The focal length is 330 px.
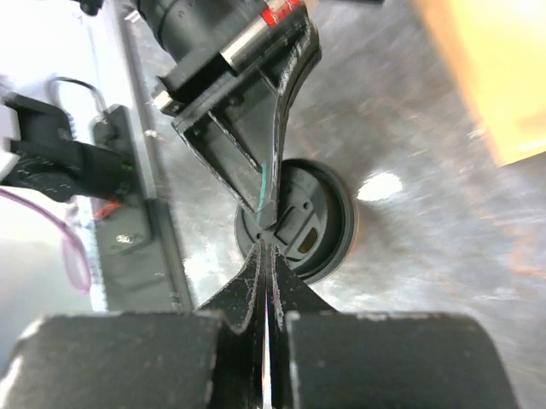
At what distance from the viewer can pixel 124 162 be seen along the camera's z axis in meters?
0.419

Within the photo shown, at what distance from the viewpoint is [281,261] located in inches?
4.68

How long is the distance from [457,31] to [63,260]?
548mm

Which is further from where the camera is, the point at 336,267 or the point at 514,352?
the point at 514,352

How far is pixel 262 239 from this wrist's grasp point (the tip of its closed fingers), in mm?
78

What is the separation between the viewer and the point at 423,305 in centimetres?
27.4

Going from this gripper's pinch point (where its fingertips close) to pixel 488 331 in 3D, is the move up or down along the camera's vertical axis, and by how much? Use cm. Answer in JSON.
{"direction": "down", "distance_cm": 7.7}

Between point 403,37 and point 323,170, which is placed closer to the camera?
point 323,170

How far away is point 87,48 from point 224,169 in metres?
0.448

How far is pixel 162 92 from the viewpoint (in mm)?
182

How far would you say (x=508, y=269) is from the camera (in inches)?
9.94

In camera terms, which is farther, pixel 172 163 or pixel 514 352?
pixel 172 163

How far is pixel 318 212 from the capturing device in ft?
0.684

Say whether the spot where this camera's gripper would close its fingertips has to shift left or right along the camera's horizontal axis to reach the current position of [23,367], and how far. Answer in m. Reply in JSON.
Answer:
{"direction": "left", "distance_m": 0.021}

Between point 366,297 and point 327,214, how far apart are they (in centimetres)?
12.8

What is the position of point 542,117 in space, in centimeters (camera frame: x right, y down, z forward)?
(20.9, -6.8, 25.5)

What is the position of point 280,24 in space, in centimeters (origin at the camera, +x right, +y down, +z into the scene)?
(0.5, -9.5, 17.4)

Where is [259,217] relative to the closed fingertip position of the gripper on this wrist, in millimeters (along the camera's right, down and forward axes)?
(-6, -13, 67)

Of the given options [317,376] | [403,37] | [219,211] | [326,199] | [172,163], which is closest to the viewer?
[317,376]

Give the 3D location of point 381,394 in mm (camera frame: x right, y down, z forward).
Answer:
(10, 17, 29)

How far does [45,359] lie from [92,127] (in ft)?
1.675

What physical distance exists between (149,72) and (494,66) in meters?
0.395

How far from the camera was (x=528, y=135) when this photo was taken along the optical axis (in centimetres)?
25.7

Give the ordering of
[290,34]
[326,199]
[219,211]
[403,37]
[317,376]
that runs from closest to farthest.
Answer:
1. [317,376]
2. [290,34]
3. [326,199]
4. [403,37]
5. [219,211]

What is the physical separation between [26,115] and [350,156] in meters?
0.308

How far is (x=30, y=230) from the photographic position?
1.699ft

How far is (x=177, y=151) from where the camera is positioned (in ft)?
1.340
